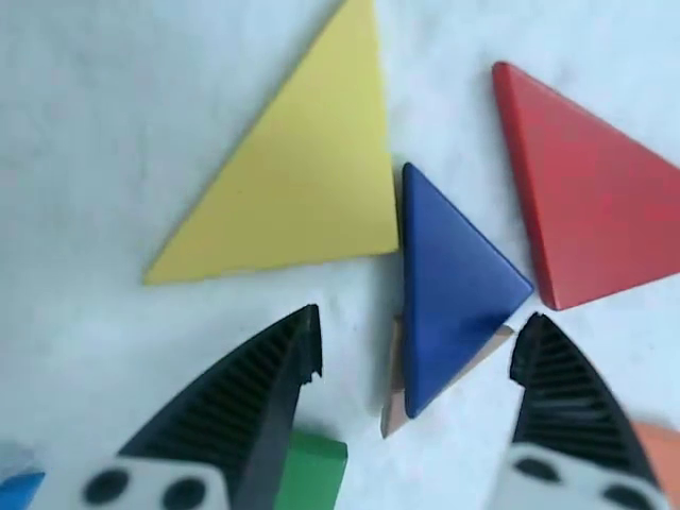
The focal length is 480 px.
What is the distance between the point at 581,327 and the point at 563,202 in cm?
4.1

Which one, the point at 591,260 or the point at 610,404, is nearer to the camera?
the point at 610,404

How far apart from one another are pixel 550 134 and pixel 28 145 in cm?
13.7

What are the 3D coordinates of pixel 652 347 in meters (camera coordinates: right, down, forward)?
(0.091, 0.028, 0.146)

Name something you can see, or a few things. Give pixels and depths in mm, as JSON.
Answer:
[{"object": "red triangle", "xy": [584, 222], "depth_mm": 129}, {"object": "large yellow triangle", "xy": [303, 180], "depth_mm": 126}, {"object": "dark blue triangle", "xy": [453, 283], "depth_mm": 126}]

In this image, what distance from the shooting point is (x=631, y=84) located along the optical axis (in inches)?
5.07

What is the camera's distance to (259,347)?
10.7 cm

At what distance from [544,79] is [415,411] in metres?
0.10

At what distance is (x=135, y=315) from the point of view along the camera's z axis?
0.449 ft

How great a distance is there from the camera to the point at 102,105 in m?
0.12

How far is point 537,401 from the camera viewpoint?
91 mm

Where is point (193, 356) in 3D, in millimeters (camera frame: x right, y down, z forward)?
(-46, 30, 140)

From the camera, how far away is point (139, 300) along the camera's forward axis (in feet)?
0.45

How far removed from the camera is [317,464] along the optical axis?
0.14 m

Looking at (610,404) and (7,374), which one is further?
(7,374)

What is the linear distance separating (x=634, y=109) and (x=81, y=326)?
165 millimetres

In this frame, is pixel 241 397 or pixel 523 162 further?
pixel 523 162

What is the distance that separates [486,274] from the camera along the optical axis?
0.415 ft
